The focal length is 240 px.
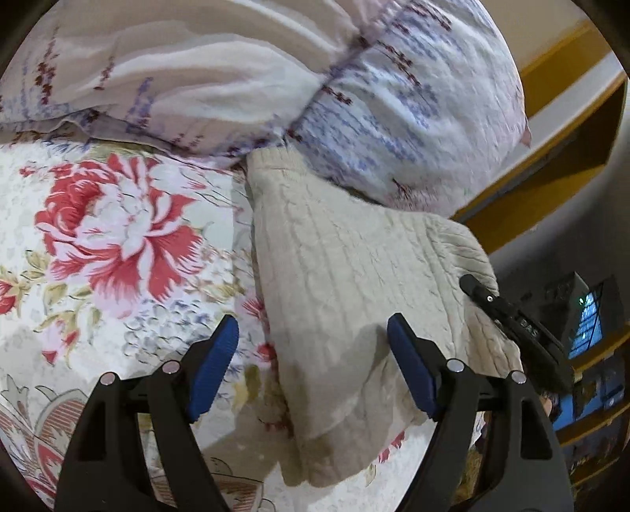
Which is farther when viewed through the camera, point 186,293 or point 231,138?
point 231,138

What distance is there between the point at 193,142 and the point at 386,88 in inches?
7.93

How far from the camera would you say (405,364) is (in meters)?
0.093

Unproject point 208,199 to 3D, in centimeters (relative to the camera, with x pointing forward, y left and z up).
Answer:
(17.0, 8.1, 4.4)

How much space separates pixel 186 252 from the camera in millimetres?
141

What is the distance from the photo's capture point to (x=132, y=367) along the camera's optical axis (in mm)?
82

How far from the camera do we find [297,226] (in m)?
0.159

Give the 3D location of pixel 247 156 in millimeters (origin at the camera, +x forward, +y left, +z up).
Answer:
(202, 60, 93)

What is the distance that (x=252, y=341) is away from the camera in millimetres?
141

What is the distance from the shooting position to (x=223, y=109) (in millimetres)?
144

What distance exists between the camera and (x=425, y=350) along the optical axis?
0.085 metres

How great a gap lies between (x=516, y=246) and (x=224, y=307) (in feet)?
6.515

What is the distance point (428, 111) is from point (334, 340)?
27.8 cm

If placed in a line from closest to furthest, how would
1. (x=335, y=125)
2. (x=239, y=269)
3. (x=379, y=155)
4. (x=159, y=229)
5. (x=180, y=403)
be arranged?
(x=180, y=403), (x=159, y=229), (x=239, y=269), (x=335, y=125), (x=379, y=155)

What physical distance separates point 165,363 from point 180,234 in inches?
3.83

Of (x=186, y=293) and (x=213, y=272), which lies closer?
(x=186, y=293)

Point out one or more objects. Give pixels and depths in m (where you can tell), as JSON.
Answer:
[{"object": "cream cable-knit sweater", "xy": [347, 284]}, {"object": "lit screen", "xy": [591, 327]}, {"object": "floral bedspread", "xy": [118, 236], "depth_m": 0.109}]

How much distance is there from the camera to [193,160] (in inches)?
6.83
